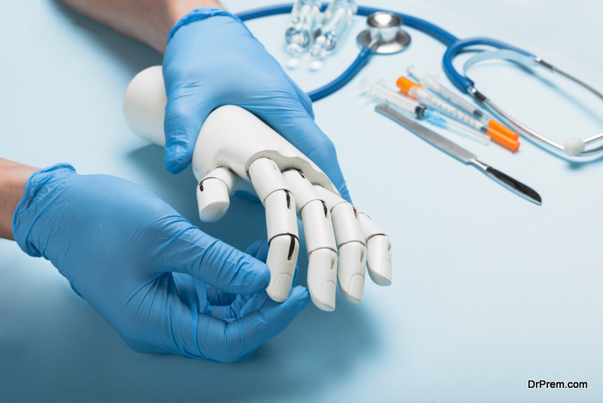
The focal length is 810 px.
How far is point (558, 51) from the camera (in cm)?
77.0
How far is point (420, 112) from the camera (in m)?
0.706
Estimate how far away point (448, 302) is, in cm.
56.3
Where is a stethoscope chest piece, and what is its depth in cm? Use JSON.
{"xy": [384, 33], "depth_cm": 78.4}
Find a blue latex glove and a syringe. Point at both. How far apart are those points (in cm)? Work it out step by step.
Blue latex glove: pixel (151, 266), depth ≈ 51.9 cm
Syringe: pixel (419, 110), depth ≈ 70.6 cm
Gap across the image ≈ 23.4 cm
Depth gap = 70.6 - 51.9 = 18.7 cm
Straight-line distance = sqrt(gap across the image^2 + depth gap^2) = sqrt(23.4^2 + 18.7^2) = 30.0 cm
